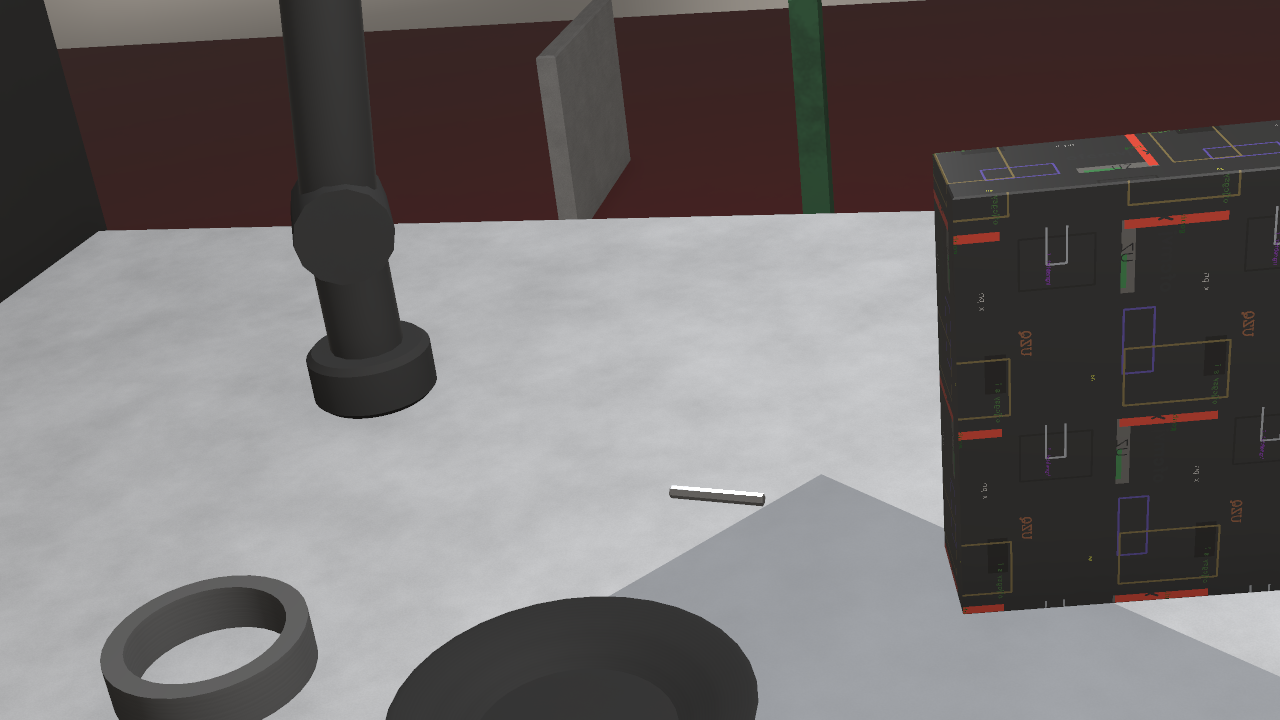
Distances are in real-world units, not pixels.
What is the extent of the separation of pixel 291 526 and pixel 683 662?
0.904 feet

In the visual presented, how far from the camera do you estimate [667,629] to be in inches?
28.05

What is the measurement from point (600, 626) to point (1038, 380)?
0.226m

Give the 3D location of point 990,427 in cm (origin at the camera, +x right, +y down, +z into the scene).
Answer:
(15.1, 2.9, 67.9)

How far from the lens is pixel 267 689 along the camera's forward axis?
0.713m

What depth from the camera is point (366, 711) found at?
0.712 metres

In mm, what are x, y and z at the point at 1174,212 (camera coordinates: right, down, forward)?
(215, -59, 634)

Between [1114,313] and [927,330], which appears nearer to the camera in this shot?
[1114,313]

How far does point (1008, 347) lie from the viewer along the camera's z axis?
66.2cm

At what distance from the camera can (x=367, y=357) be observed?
97.2 cm

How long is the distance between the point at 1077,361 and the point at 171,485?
1.755 feet

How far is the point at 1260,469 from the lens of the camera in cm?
68.5

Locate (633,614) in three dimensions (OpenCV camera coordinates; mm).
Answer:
(-3, 117, 723)

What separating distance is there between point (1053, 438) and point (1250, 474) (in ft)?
0.292

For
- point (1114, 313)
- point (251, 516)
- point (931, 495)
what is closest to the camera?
point (1114, 313)

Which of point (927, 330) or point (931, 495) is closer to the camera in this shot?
point (931, 495)

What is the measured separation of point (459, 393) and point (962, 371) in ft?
1.349

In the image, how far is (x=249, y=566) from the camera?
2.739 ft

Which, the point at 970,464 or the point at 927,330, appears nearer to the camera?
the point at 970,464

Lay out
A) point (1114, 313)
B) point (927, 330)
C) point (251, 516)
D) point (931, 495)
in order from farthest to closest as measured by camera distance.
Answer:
point (927, 330) > point (251, 516) > point (931, 495) > point (1114, 313)

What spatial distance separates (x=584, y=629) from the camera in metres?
0.724

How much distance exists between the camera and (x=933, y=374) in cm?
94.5

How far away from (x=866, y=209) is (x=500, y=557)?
262.2 cm
